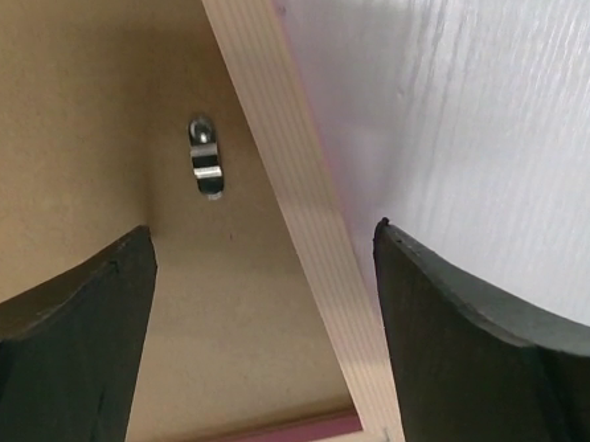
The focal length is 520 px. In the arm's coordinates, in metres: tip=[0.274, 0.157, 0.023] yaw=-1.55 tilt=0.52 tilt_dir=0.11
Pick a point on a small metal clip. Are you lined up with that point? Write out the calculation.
Small metal clip: pixel (203, 130)
Where the gripper would land: (268, 232)
Offset right in the picture: about -0.017 m
Offset up in the picture: about 0.032 m
Picture right, in the arm's axes = (cos(yaw), sin(yaw)) = (cos(-1.55), sin(-1.55)) = (0.021, -1.000)
Picture up, in the arm's axes = (-sin(yaw), cos(yaw)) = (1.000, 0.021)
Move = offset right * picture right + offset up * picture up = -0.017 * (0.021, -1.000) + 0.032 * (1.000, 0.021) = (0.032, 0.018) m
New position = tip + move = (0.274, 0.157) + (0.032, 0.018) = (0.306, 0.175) m
Distance to move = sqrt(0.032^2 + 0.018^2) = 0.037 m
Lined up (within 0.02 m)? 0.037 >= 0.02, so no
